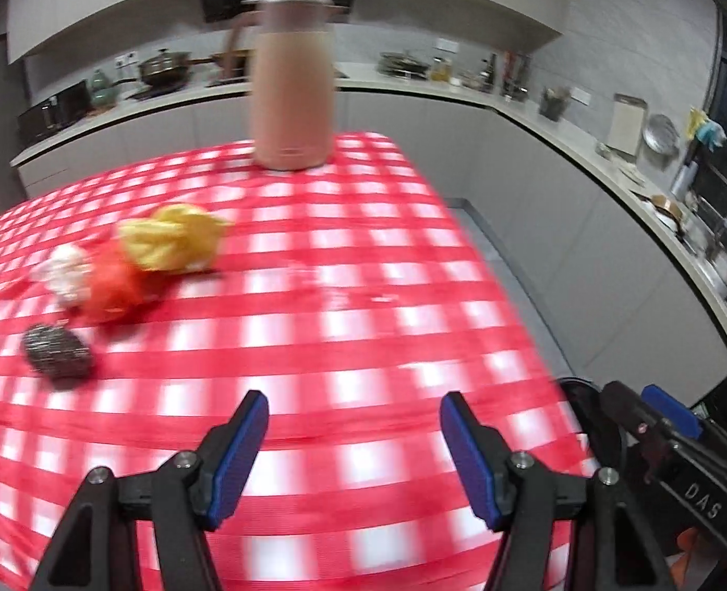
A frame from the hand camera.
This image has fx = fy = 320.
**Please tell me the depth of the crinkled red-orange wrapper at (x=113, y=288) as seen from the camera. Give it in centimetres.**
About 19.4 cm.

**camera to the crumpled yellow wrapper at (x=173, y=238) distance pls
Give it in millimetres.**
About 235 mm.

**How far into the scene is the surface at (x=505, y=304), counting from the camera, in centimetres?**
About 28.9 cm.

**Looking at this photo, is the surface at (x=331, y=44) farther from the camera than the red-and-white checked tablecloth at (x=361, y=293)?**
Yep.

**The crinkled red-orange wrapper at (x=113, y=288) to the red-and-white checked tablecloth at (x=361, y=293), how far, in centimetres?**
About 21.0 cm.

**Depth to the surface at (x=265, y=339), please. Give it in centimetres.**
About 23.5 cm.

